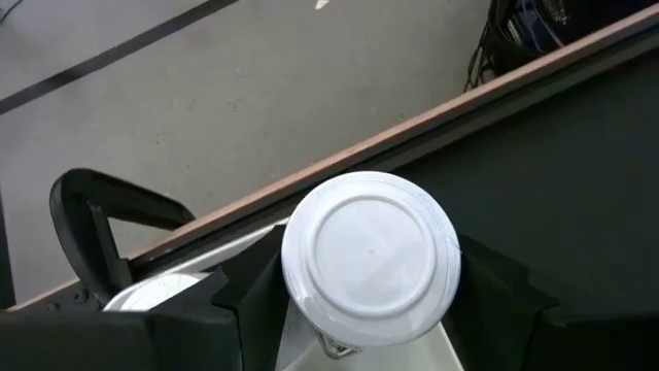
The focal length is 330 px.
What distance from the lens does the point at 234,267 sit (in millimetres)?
76

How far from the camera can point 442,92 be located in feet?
3.703

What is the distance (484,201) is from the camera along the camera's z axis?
20.4 cm

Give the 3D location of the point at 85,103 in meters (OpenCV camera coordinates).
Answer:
(-1.010, -0.352, 1.355)

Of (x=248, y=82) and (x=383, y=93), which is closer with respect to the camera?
(x=383, y=93)

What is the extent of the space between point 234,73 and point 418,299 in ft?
4.420

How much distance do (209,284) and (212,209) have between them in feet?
3.777

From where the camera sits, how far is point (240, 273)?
0.073 metres

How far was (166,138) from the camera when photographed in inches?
49.41

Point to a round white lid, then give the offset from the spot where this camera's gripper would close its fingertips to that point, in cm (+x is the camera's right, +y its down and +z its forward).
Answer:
(372, 257), offset (0.0, -0.2, -2.6)

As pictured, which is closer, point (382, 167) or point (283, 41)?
point (382, 167)

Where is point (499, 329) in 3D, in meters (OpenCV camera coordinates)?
(0.036, 0.030, 0.070)

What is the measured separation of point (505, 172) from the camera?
0.206 meters

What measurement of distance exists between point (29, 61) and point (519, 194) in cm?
199.6

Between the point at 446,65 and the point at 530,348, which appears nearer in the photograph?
the point at 530,348

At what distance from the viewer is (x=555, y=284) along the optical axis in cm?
6.7

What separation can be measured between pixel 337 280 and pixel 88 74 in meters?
1.739

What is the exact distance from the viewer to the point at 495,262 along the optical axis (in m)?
0.078
